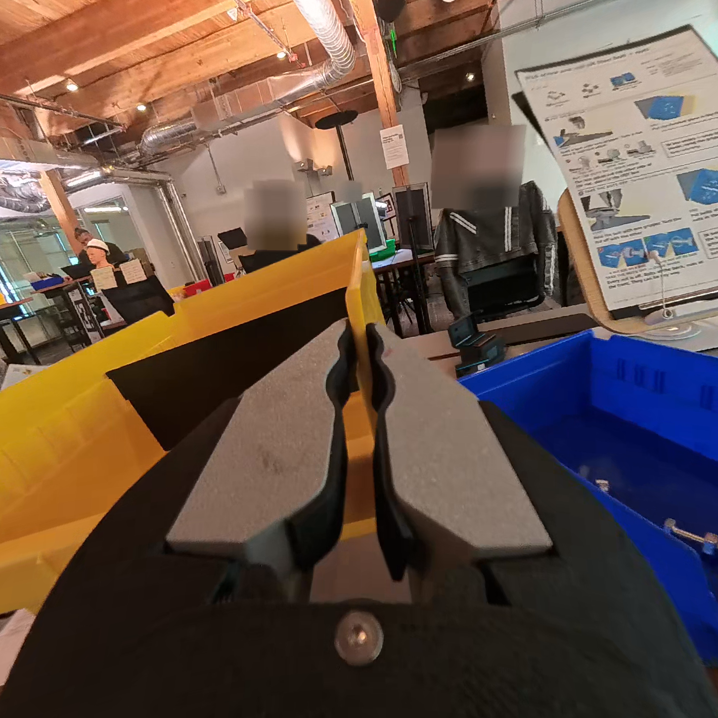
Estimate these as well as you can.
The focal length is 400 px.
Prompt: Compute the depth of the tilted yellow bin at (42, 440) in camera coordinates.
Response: 0.217 meters.

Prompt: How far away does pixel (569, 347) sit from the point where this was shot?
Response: 0.491 meters.

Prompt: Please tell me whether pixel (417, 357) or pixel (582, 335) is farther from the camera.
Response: Pixel (582, 335).

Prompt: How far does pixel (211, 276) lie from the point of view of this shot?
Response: 2.433 meters.

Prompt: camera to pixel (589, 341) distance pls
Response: 0.496 meters.

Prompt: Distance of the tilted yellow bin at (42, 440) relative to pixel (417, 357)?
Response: 0.219 meters.

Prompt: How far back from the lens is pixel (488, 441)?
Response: 0.083 meters.

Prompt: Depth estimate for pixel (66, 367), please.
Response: 0.246 meters.

